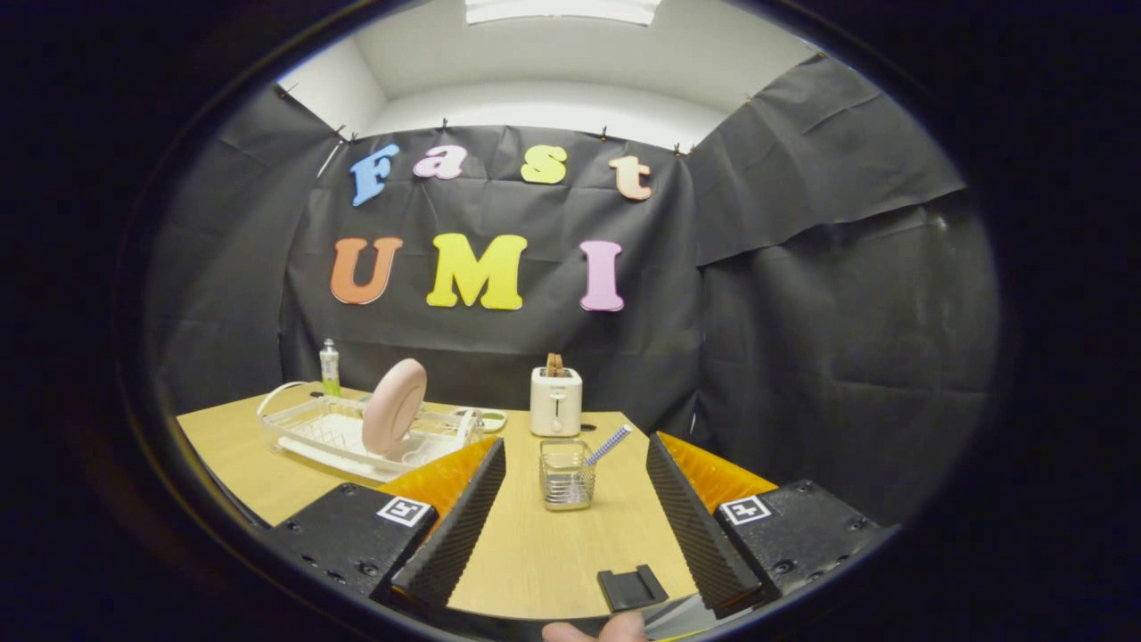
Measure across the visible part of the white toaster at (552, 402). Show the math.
Actual size ≈ 11.7 cm
Edges: (530, 402), (580, 402)
Size in pixels = 580 - 530 = 50 px
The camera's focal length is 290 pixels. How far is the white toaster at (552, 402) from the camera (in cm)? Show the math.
Distance = focal length × actual size / size in pixels = 290 × 11.7 / 50 = 67.9 cm
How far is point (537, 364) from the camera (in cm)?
100.4
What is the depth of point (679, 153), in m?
1.180
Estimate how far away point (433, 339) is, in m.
0.933
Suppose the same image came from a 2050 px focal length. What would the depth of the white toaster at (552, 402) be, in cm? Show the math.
Distance = focal length × actual size / size in pixels = 2050 × 11.7 / 50 = 479.7 cm
